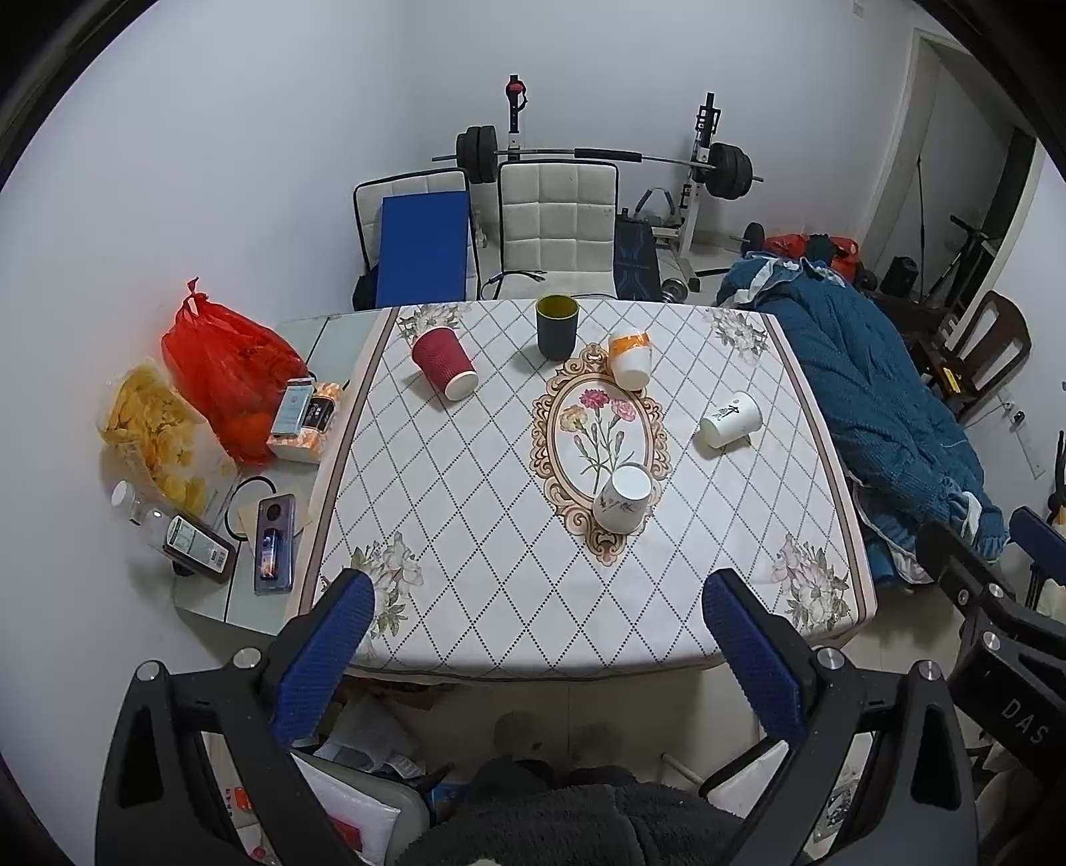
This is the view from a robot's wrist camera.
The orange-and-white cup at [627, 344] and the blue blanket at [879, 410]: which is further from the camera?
The blue blanket.
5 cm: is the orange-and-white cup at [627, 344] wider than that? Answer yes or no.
Yes.
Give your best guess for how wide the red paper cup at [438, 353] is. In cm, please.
~7.6 cm.
